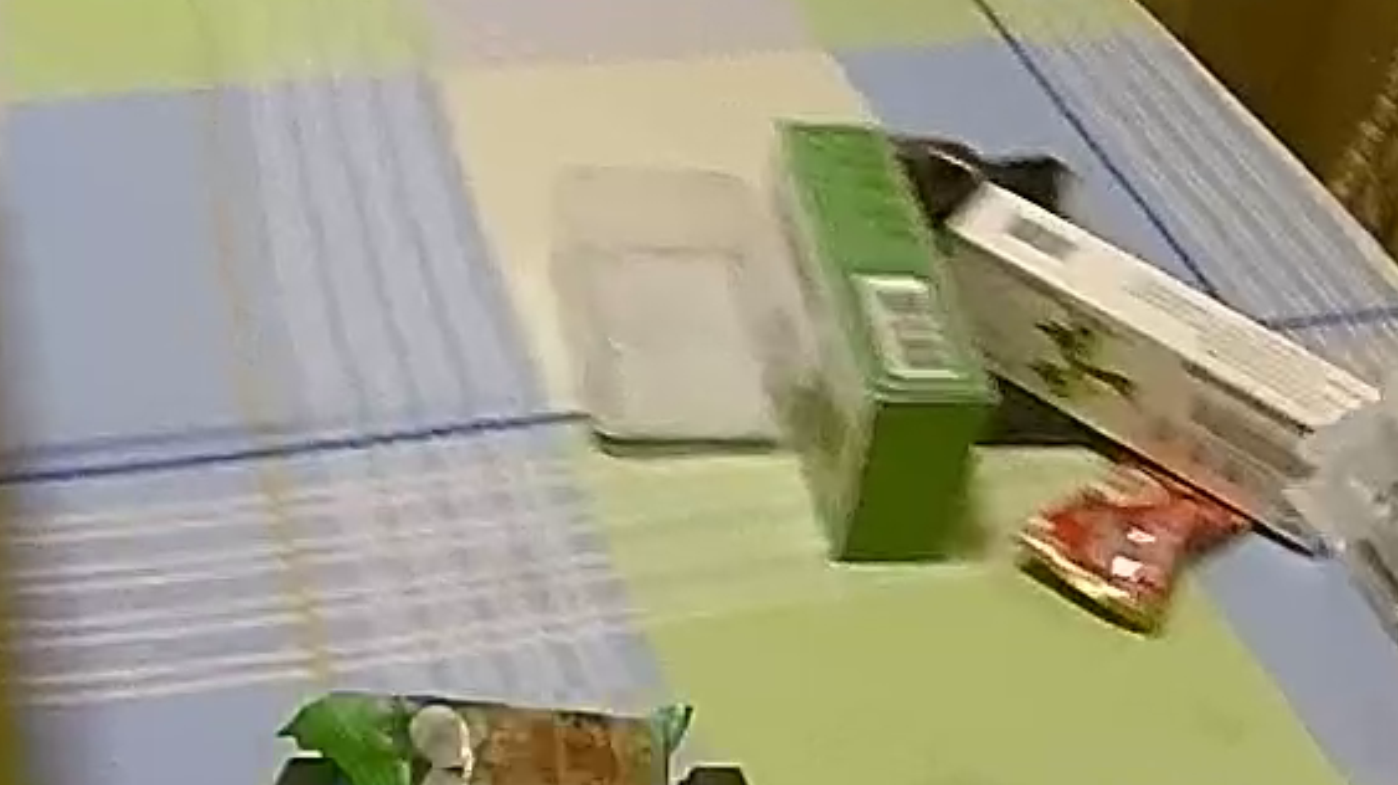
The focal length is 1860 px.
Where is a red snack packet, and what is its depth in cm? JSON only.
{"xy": [1131, 535], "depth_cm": 45.0}
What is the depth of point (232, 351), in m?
0.497
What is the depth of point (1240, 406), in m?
0.460
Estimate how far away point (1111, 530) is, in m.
0.453
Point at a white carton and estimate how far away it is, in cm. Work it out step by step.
Position in the image: (1116, 344)
Edge pixels: (1095, 430), (1176, 279)
Apparent span = √((1176 - 1095)² + (430 - 279)²) = 171 px
Real span ≈ 4.7 cm
Depth = focal length × real span / apparent span = 1860 × 4.7 / 171 = 51.1 cm
